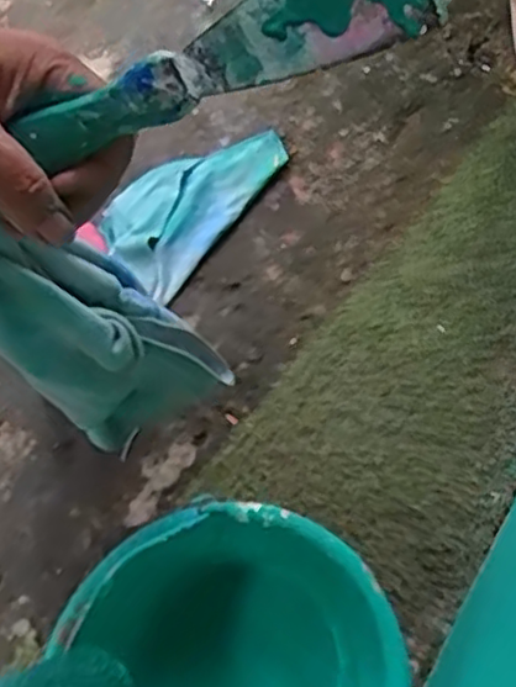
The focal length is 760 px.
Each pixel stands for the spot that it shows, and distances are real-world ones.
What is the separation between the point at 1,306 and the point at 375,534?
17.68 inches

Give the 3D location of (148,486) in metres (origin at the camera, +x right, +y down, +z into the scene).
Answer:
(-0.100, 0.134, 0.757)

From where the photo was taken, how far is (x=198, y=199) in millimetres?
842

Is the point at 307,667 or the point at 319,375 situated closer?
the point at 307,667

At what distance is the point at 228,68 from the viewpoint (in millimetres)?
297

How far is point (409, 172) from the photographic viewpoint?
2.764 feet

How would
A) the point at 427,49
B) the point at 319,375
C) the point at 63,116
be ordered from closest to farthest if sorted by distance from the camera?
the point at 63,116
the point at 319,375
the point at 427,49

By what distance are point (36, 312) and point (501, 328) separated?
0.51m

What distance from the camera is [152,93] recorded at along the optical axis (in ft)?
0.96

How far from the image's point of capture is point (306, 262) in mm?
827

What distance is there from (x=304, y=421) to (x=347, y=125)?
0.35 meters

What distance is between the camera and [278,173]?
85.8 centimetres

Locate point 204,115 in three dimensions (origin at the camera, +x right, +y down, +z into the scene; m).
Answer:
(-0.060, -0.266, 0.875)

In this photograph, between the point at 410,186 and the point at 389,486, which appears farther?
the point at 410,186

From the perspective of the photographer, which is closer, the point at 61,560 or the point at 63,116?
the point at 63,116

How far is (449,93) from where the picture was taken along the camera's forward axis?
87.2 centimetres

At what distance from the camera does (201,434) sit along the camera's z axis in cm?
77.2

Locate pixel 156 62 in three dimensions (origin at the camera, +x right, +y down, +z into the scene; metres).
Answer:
(-0.039, -0.110, 0.294)

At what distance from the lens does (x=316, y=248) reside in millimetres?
830

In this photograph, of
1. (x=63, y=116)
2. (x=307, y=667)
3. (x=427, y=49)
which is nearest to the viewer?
(x=63, y=116)

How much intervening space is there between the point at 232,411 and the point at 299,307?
0.421 feet

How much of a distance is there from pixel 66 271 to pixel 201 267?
1.333 ft

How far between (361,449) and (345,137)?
1.194 feet
